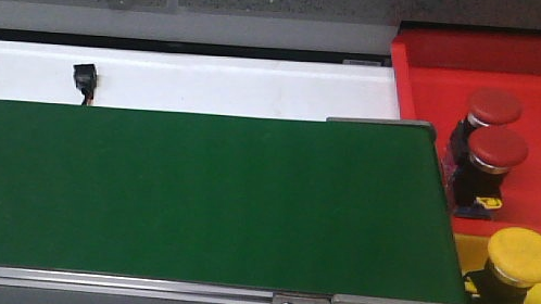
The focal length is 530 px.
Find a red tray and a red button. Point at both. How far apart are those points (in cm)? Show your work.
Red tray: pixel (442, 65), depth ≈ 53.4 cm
Red button: pixel (495, 106), depth ≈ 38.7 cm
Offset across the image ≈ 7.4 cm
Depth offset = 53.4 − 38.7 = 14.7 cm
Straight-line distance = √(offset across the image² + depth offset²) = √(7.4² + 14.7²) = 16.5 cm
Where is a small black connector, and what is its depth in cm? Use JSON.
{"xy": [85, 73], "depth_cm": 52.3}
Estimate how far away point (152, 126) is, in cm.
39.2
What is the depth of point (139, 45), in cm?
57.4
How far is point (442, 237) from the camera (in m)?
0.33
